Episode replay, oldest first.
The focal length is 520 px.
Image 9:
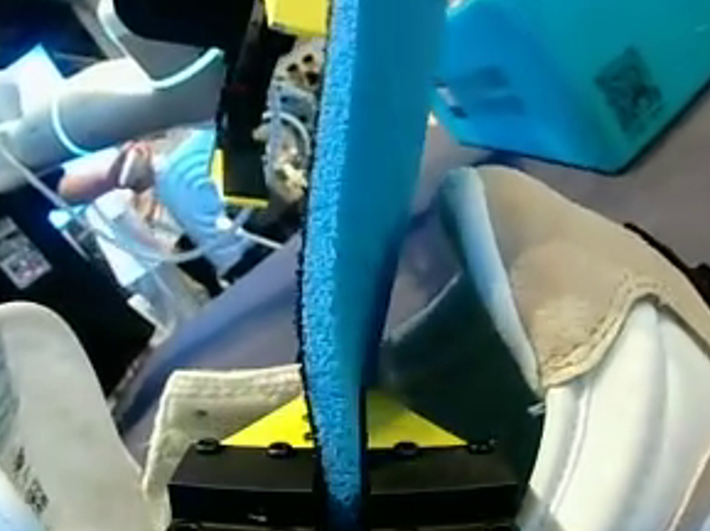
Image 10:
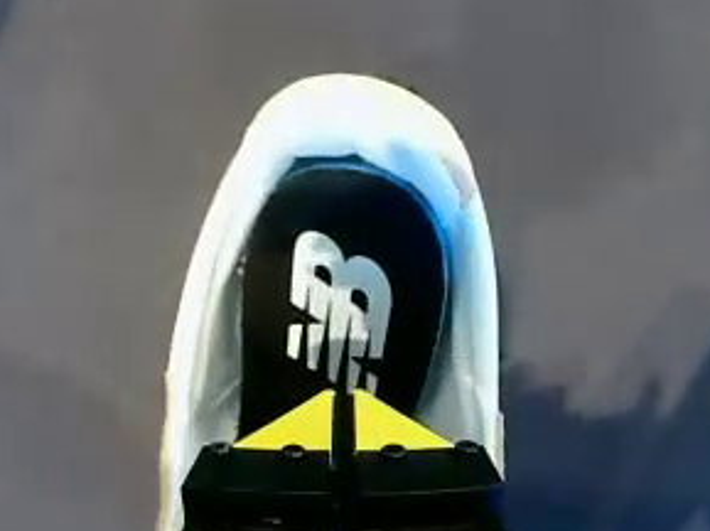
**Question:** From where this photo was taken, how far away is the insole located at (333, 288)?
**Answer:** About 5.2 inches

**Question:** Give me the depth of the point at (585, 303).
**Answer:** About 8.5 inches

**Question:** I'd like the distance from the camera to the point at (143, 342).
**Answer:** About 8.6 inches

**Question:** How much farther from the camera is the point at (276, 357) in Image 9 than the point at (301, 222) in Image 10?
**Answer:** 13.2 inches

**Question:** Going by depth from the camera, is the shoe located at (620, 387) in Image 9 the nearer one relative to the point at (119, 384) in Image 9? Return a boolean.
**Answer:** True

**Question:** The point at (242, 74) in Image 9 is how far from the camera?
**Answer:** About 9.4 inches

